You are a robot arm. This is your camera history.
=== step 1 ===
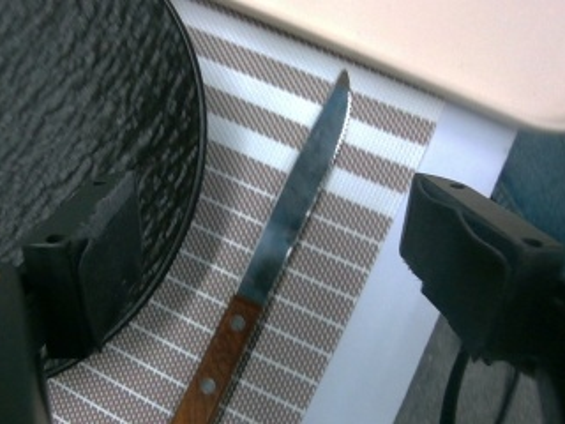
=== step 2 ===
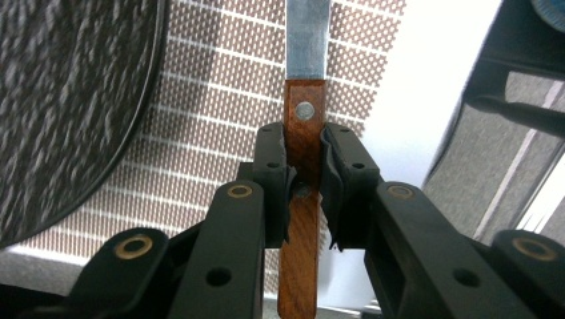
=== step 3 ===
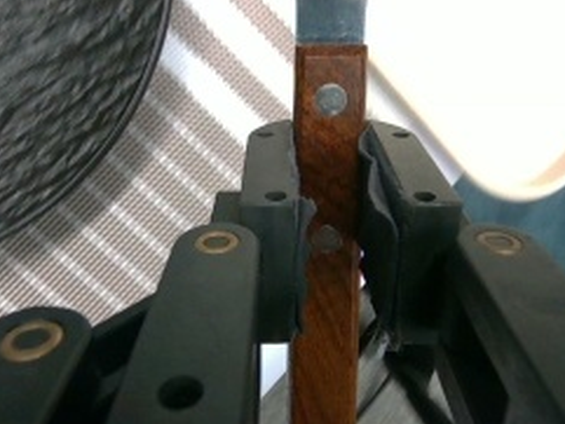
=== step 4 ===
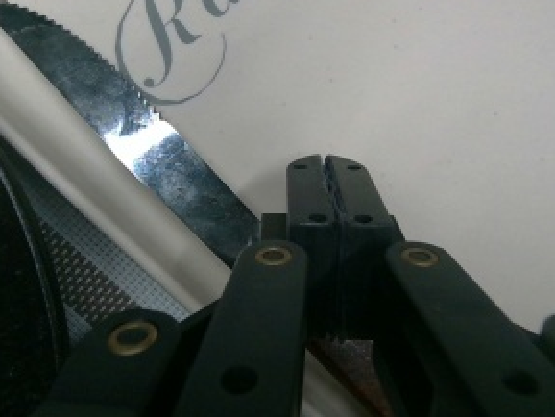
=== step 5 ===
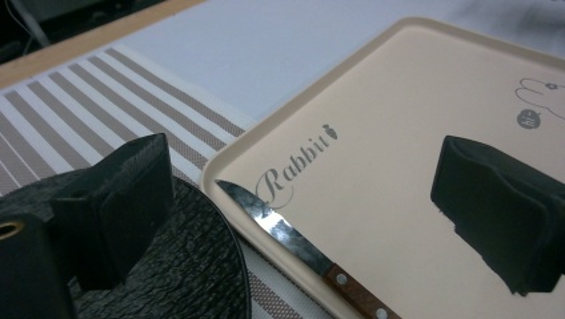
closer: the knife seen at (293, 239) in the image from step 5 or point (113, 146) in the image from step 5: knife seen at (293, 239) in the image from step 5
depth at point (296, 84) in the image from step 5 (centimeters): 31.4
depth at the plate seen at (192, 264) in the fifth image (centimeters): 17.4
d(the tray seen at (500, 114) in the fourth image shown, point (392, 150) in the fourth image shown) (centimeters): 3.4
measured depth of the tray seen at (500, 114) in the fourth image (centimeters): 11.7
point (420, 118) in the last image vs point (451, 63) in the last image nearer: point (420, 118) in the last image
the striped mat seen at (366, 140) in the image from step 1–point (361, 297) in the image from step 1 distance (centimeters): 6.7
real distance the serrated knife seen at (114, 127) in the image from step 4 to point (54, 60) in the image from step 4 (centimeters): 2.4
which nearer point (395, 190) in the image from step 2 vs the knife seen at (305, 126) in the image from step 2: point (395, 190) in the image from step 2
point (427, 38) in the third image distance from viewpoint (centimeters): 19.8
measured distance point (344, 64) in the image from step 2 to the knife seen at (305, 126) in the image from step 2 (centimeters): 2.9
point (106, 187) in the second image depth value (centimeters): 11.8
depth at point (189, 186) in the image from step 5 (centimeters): 20.1
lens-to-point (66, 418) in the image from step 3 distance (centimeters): 5.6
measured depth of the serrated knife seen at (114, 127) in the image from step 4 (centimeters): 10.9
